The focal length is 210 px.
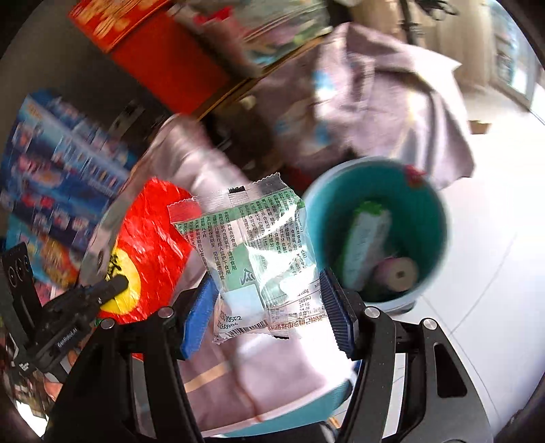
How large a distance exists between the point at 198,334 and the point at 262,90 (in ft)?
1.49

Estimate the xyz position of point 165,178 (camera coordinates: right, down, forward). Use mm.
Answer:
(-243, -96, 443)

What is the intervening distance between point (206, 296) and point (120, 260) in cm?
13.8

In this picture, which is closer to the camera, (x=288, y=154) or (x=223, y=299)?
(x=223, y=299)

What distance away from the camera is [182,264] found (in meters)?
0.20

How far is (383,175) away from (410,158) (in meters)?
0.11

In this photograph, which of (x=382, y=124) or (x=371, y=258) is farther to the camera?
(x=371, y=258)

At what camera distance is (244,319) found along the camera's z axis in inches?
4.30

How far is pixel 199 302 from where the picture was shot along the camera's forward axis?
0.08m

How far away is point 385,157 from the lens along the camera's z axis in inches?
11.21

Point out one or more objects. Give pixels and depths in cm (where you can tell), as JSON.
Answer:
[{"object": "red wrapper", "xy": [150, 239], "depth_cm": 18.2}, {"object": "teal bin", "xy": [433, 204], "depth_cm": 23.3}, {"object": "pink roll", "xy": [397, 274], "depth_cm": 27.1}, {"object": "green-and-white carton", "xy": [366, 239], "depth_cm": 34.2}, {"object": "clear plastic packet", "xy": [259, 256]}]

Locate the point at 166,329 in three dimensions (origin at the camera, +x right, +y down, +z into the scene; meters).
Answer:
(-0.039, 0.041, 0.064)

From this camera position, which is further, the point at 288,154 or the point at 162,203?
the point at 288,154

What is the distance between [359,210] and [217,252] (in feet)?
1.10

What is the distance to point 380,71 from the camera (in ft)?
0.90

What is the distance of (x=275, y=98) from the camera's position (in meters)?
0.38

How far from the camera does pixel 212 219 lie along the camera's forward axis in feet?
0.37

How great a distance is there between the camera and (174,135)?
46.5 centimetres
